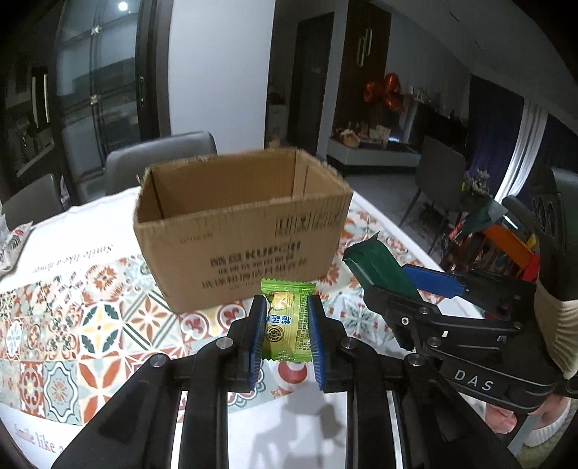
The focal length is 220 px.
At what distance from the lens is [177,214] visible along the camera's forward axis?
12.49 inches

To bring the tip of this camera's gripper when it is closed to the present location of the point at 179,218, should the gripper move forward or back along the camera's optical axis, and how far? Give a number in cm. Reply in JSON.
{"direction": "forward", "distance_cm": 4.3}

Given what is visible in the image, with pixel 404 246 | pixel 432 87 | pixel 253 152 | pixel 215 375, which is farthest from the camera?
pixel 432 87

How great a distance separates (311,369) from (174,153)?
647 millimetres

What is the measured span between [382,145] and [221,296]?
8.732 ft

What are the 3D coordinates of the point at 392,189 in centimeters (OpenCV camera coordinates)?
(122.7, -64.8, 230.8)

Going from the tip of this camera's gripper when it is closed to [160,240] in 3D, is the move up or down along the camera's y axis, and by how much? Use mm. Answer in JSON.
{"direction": "up", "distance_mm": 39}

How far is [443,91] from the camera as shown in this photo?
7.509 ft

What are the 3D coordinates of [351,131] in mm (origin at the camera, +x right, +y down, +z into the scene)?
(696, -1223, 2086)

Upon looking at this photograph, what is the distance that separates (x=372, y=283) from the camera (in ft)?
0.489

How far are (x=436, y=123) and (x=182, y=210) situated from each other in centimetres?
397.0

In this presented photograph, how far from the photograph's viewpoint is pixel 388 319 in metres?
0.122

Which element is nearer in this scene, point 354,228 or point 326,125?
point 354,228

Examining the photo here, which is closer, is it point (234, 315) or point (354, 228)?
point (234, 315)

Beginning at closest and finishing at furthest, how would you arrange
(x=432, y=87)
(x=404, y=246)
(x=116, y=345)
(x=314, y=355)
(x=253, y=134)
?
(x=314, y=355) < (x=116, y=345) < (x=404, y=246) < (x=253, y=134) < (x=432, y=87)

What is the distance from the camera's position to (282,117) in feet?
10.222

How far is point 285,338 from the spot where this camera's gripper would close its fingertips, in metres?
0.025

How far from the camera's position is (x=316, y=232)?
0.827 feet

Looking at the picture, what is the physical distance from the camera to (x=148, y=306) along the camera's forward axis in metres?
0.266

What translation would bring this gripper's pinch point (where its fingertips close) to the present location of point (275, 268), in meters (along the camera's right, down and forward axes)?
(-0.013, -0.006, 0.139)

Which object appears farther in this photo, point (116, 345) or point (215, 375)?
point (116, 345)

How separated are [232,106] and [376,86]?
186.5 cm

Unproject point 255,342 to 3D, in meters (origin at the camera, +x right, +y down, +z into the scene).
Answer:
(-0.013, 0.039, 0.083)

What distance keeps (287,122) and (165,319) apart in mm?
3626

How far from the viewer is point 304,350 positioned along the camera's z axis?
10.7 centimetres

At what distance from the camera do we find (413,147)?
2.676 m

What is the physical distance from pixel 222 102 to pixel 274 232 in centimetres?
123.5
